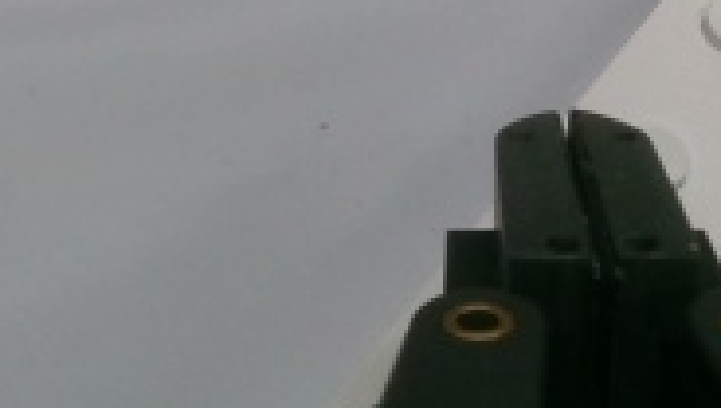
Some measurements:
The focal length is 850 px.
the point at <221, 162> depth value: 18.1 cm
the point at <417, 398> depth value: 6.3 cm
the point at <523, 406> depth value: 6.1 cm
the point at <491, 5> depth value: 20.8 cm
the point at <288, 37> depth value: 20.1 cm
